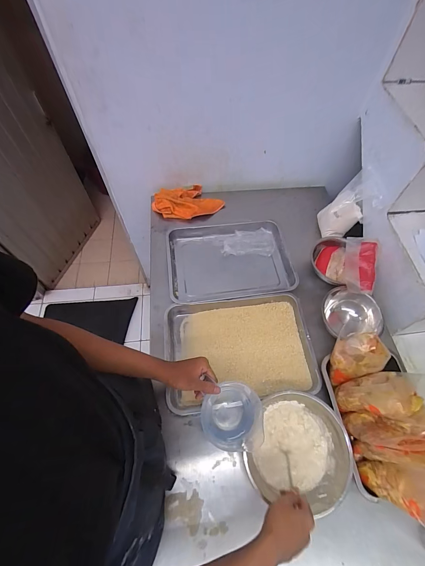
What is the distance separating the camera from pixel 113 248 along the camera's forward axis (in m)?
2.00

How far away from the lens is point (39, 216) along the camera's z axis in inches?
67.43

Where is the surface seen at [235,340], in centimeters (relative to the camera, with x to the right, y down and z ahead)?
(6.9, 16.2, 75.4)

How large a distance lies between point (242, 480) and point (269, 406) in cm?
16.7

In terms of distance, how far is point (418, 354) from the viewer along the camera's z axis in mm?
765

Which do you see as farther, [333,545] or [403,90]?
[403,90]

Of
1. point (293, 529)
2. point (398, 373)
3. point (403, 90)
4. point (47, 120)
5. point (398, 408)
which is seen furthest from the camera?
point (47, 120)

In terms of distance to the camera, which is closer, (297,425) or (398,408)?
(398,408)

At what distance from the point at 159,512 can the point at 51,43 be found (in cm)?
108.6

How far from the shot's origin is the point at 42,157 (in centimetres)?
162.7

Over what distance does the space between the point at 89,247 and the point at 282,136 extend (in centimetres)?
164.7

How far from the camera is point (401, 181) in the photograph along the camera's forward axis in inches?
26.81

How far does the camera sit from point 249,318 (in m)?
0.79

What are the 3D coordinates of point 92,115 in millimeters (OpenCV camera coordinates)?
(-392, -555, 921)

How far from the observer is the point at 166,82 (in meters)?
0.71

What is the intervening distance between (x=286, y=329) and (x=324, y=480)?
1.168 feet

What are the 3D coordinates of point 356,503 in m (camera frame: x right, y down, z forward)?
(0.334, 0.508, 0.603)

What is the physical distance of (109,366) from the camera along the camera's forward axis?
20.42 inches

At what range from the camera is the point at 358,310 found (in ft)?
2.49

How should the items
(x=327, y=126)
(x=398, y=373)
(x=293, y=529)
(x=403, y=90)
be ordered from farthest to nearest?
(x=327, y=126) > (x=403, y=90) > (x=398, y=373) > (x=293, y=529)

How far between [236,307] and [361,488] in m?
0.51

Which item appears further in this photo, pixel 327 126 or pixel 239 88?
pixel 327 126

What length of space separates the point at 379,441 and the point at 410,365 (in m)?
0.32
